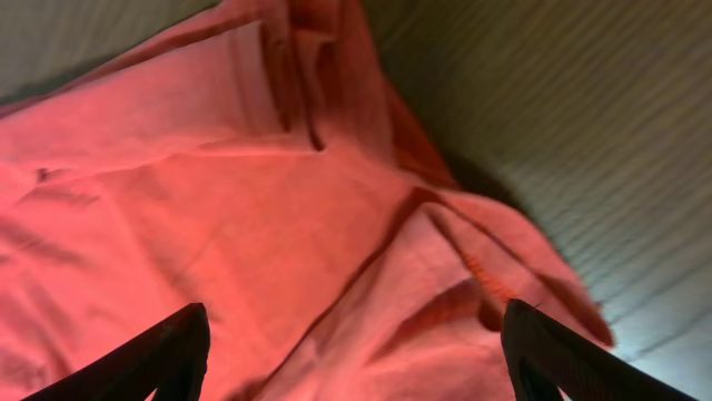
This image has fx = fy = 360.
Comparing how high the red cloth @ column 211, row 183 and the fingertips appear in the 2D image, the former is higher.
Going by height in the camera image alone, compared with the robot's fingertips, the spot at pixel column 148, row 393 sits lower.
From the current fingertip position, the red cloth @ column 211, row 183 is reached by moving 0.073m to the left, 0.002m up and 0.099m forward.
